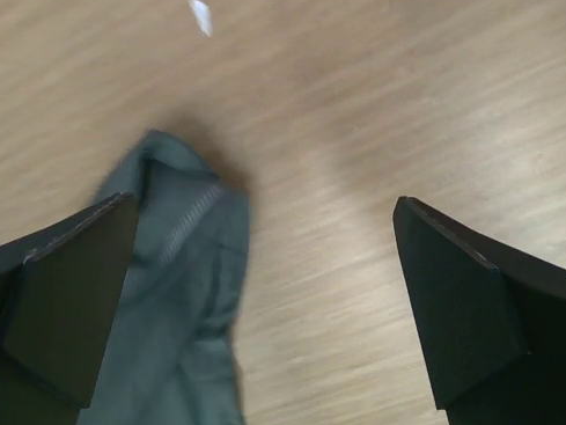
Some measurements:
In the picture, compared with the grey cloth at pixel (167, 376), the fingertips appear higher.
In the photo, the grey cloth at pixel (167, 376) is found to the left of the gripper.
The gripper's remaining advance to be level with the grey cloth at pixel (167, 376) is 0.01 m.
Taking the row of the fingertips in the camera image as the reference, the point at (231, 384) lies below it.
